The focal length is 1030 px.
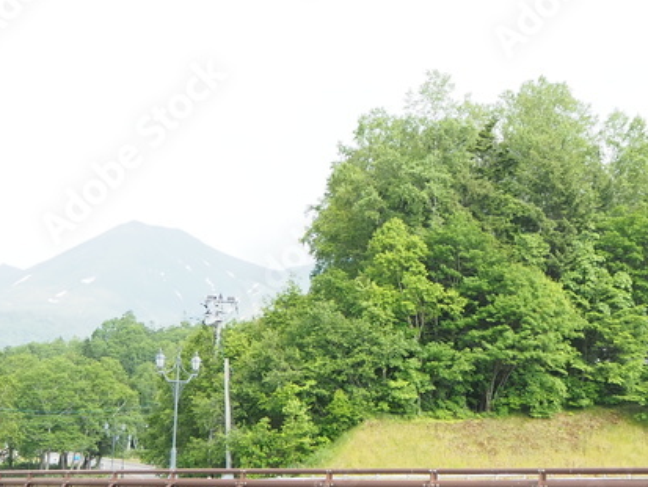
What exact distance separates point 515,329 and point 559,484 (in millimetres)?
30632

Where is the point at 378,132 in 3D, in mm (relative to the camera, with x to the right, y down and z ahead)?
(2701, -5272, 49529)

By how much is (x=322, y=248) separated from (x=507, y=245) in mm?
9085

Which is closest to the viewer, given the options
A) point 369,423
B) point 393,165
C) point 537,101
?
point 369,423

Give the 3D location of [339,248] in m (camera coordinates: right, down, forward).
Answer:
(0.80, 0.27, 47.63)

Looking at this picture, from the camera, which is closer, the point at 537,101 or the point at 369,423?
the point at 369,423

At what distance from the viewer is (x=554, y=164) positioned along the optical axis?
153 ft

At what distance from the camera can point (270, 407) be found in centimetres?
3796

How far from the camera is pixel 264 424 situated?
37088 millimetres

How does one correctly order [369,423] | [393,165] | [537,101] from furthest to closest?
[537,101], [393,165], [369,423]

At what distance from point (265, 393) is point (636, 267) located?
61.8ft

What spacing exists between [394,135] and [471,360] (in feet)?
45.3

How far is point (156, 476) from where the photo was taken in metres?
18.5

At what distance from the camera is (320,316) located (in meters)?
38.5

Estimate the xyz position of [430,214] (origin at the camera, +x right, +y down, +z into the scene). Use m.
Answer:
(4.61, -1.24, 43.97)

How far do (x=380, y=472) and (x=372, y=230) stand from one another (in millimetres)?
31230

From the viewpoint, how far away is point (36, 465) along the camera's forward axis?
77881 mm

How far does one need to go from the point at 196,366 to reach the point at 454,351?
977 cm

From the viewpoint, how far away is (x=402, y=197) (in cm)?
4377

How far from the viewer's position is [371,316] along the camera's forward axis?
3881cm

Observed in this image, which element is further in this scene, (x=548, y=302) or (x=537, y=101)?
(x=537, y=101)

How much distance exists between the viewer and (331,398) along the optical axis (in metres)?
37.6
